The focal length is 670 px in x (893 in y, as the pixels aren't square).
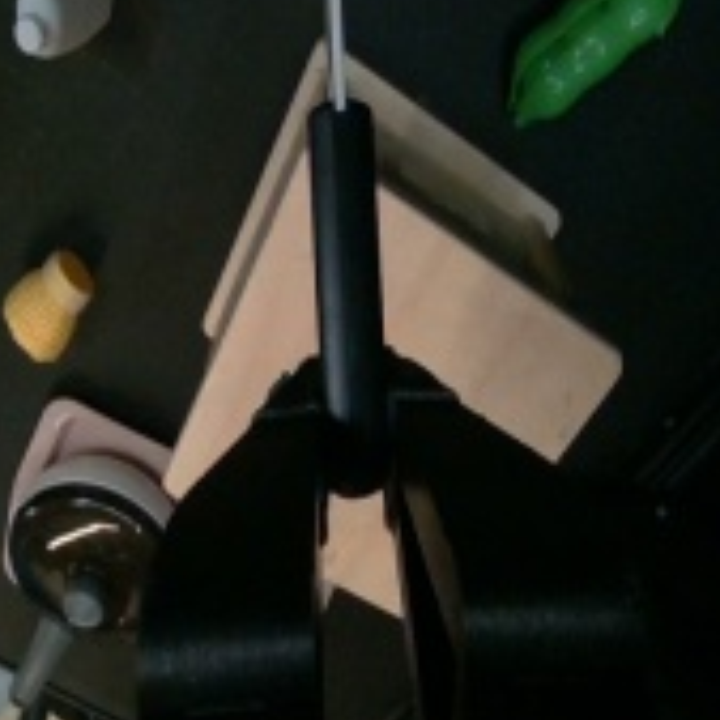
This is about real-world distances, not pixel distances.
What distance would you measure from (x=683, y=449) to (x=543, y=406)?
0.647 feet

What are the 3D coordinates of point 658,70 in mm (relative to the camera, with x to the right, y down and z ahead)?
(148, -108, 336)

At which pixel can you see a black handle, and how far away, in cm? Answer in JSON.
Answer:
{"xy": [338, 210], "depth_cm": 11.4}

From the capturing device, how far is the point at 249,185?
35.8 cm

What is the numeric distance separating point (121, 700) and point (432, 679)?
545mm

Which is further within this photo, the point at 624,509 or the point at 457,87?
the point at 624,509

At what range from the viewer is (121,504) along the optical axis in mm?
407

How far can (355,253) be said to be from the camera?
11.5cm

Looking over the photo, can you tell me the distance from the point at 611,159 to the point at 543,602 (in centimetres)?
31.9

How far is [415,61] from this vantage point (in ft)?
1.08

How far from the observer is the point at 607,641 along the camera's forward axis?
0.246ft

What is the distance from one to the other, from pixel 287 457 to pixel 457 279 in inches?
6.79

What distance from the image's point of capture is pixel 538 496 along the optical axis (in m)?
0.09

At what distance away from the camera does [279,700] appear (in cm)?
7.3

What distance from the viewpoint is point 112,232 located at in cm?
36.8

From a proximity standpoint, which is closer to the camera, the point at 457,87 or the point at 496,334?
the point at 496,334

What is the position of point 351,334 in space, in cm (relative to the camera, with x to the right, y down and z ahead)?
(-0.2, -0.3, 11.5)

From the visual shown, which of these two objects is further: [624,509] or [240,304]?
[624,509]
